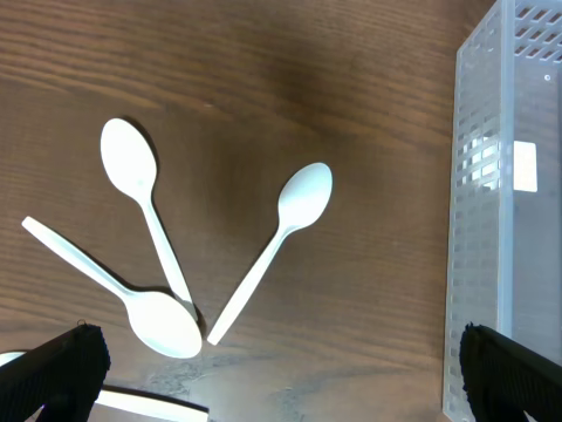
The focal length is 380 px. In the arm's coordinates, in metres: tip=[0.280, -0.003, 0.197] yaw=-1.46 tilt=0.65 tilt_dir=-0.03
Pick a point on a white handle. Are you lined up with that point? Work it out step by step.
White handle: pixel (246, 287)
Going straight down, the gripper lands at: (249, 302)
Gap right in the image ≈ -0.002 m
Gap up in the image ≈ 0.010 m
Image right, in the arm's axes = (cos(yaw), sin(yaw)) = (cos(-1.46), sin(-1.46)) = (0.111, -0.994)
Image up, in the arm's axes = (-sin(yaw), cos(yaw)) = (0.994, 0.111)
Move = gap right * image right + gap up * image up = -0.002 * (0.111, -0.994) + 0.010 * (0.994, 0.111) = (0.010, 0.003) m
New position = tip + move = (0.280, -0.003) + (0.010, 0.003) = (0.290, 0.000) m
Length of the move = sqrt(0.010^2 + 0.003^2) = 0.010 m
Lined up (within 0.02 m)? 0.010 < 0.02, so yes
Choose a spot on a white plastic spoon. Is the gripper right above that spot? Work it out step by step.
White plastic spoon: pixel (306, 192)
Going straight down, the gripper lands at: (249, 302)
Gap right in the image ≈ 0.045 m
Gap up in the image ≈ 0.088 m
Image right, in the arm's axes = (cos(yaw), sin(yaw)) = (cos(-1.46), sin(-1.46)) = (0.111, -0.994)
Image up, in the arm's axes = (-sin(yaw), cos(yaw)) = (0.994, 0.111)
Move = gap right * image right + gap up * image up = 0.045 * (0.111, -0.994) + 0.088 * (0.994, 0.111) = (0.092, -0.035) m
New position = tip + move = (0.280, -0.003) + (0.092, -0.035) = (0.372, -0.038) m
Length of the move = sqrt(0.092^2 + (-0.035)^2) = 0.098 m
Lined up (within 0.02 m)? 0.098 >= 0.02, so no
